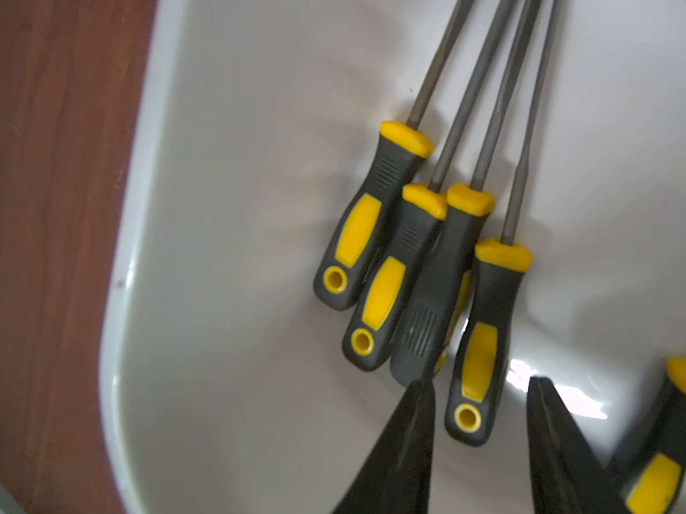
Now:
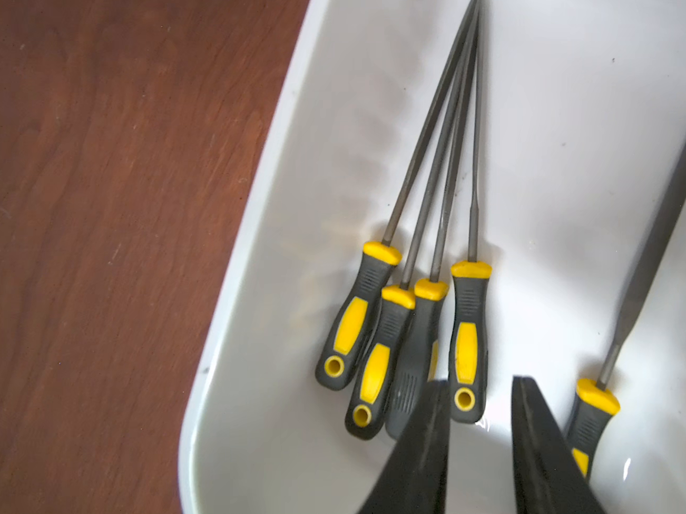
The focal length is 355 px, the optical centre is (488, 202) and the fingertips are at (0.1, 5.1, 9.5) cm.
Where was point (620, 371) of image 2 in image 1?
out of view
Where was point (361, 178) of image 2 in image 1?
[378, 42]
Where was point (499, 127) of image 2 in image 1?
out of view
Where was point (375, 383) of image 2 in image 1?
[383, 305]
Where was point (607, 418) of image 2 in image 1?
out of view
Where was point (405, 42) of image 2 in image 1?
out of view
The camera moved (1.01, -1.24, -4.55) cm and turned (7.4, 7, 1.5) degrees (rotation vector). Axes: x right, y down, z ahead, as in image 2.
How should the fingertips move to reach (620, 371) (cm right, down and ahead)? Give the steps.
Match in image 1: out of view, so can't triangulate
Depth by eye ≈ 14.2 cm
Right of the camera ≈ 5.3 cm
Down from the camera ≈ 6.3 cm
From the fingertips = (right, down, depth) - fingertips = (5.3, 6.3, 14.2) - (0.1, 5.1, 9.5) = (5.2, 1.2, 4.7) cm
Would the fingertips close on that exact spot? no
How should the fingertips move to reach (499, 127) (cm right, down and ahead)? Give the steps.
Match in image 1: out of view, so can't triangulate
Depth by eye ≈ 15.1 cm
Right of the camera ≈ 0.5 cm
Down from the camera ≈ -3.0 cm
From the fingertips = (right, down, depth) - fingertips = (0.5, -3.0, 15.1) - (0.1, 5.1, 9.5) = (0.4, -8.1, 5.6) cm
Would the fingertips close on that exact spot? no
